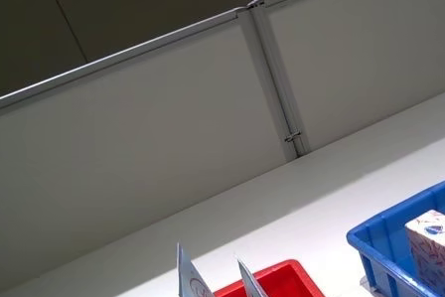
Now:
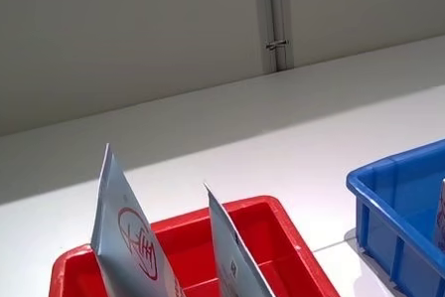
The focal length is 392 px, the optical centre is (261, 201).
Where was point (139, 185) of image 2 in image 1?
[201, 269]
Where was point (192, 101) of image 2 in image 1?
[233, 196]
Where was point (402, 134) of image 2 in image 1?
[402, 191]
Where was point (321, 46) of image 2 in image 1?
[330, 130]
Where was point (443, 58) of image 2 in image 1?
[434, 118]
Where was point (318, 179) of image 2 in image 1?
[336, 240]
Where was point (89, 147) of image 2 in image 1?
[160, 247]
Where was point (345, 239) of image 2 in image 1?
[360, 284]
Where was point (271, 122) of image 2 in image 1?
[296, 201]
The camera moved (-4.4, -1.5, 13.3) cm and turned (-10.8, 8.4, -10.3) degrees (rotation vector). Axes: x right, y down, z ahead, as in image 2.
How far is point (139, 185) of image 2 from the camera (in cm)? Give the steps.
In image 1: (201, 269)
Lens distortion: small
With the camera's turn undone = (201, 269) rotated by (10.8, -8.4, 10.3) degrees = (137, 178)
Disparity in y = 178 - 185 = -7 px, too small to triangulate
Depth ≈ 49.4 cm
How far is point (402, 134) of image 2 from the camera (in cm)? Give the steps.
In image 1: (402, 191)
Lens distortion: small
With the camera's turn undone = (402, 191) rotated by (10.8, -8.4, 10.3) degrees = (348, 138)
Disparity in x = 348 - 402 = -54 px
Pixels from centre = 348 - 261 = 87 px
Depth = (focal length × move right - pixels from centre × move ahead) / disparity = (392 × (-4.4) - 87 × 13.3) / (-54) = (-1724.8 - 1157.1) / (-54) = -2881.9 / (-54) = 53.4 cm
